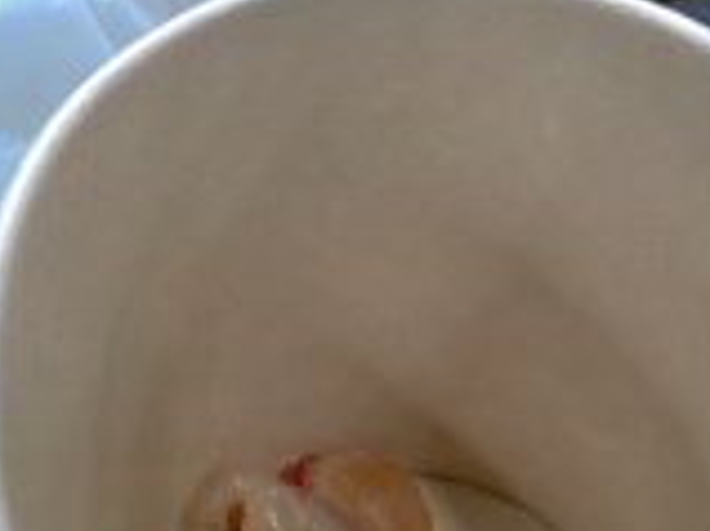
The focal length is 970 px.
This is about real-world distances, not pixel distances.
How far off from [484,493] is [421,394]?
23 millimetres

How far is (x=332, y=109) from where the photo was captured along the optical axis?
10.4 cm

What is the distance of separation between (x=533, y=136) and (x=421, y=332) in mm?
45

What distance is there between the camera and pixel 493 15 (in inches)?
3.79

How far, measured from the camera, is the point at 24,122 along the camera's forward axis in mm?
231

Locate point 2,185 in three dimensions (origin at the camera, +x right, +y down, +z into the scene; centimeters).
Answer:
(-8.8, -2.0, 24.1)

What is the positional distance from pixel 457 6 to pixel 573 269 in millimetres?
38

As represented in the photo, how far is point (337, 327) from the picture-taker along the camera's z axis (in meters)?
0.14

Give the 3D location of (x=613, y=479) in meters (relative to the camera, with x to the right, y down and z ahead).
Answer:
(0.036, 0.030, 0.136)

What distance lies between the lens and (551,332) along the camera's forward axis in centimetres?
13.1

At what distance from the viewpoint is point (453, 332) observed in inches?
5.59

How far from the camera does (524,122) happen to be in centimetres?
10.6

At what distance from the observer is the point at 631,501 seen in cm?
13.3

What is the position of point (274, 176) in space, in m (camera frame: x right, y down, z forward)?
(-0.009, -0.010, 0.107)

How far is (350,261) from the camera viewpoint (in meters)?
0.13
